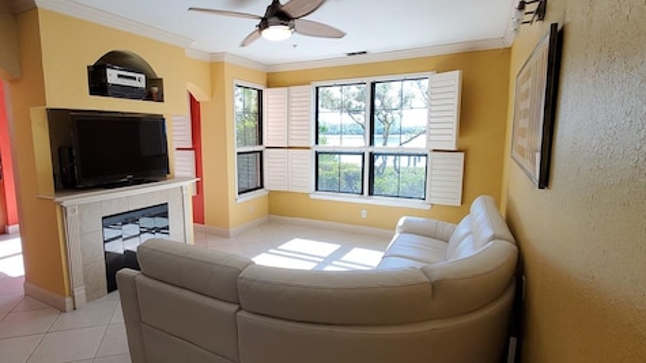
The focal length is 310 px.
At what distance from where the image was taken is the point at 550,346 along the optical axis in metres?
1.28

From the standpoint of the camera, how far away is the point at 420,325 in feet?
4.23

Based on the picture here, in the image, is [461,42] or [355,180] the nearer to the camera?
[461,42]

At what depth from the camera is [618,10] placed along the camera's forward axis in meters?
0.79

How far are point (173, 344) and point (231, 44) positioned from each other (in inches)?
122

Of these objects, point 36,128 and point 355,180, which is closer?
point 36,128

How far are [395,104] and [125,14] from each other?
325 cm

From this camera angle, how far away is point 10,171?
4018 millimetres

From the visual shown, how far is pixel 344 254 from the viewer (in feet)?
12.6

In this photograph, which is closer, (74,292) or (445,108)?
(74,292)

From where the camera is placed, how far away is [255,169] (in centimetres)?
489

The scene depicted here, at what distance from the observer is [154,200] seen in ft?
9.95

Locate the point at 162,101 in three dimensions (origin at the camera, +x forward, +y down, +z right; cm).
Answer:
(307, -85, -171)

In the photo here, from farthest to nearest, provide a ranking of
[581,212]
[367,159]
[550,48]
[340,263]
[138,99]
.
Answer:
[367,159], [340,263], [138,99], [550,48], [581,212]

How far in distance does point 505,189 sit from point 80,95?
13.2 feet

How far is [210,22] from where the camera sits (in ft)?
8.85

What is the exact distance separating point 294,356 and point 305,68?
4.00 metres

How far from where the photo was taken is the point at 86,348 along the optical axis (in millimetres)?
2049

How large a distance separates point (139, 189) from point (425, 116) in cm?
345

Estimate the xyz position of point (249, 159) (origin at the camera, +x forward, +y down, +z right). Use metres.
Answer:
(4.77, -0.36, -1.18)

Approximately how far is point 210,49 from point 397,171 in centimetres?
296

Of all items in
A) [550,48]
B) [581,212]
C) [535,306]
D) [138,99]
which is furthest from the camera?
[138,99]

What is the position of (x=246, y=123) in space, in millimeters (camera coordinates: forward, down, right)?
(4592, -905, -1189)
